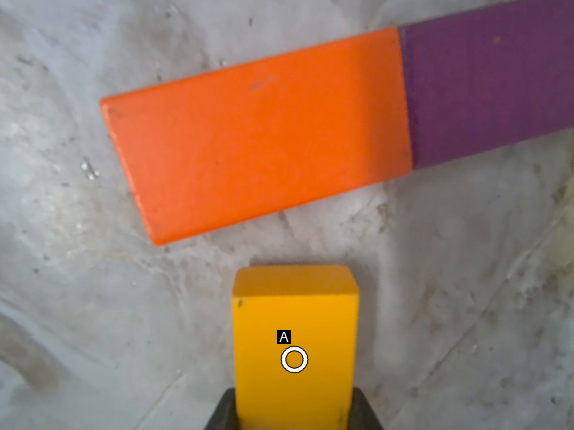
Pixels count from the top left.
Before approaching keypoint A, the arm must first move 0 millimetres left and 27 millimetres up.
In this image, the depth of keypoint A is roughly 76 millimetres.
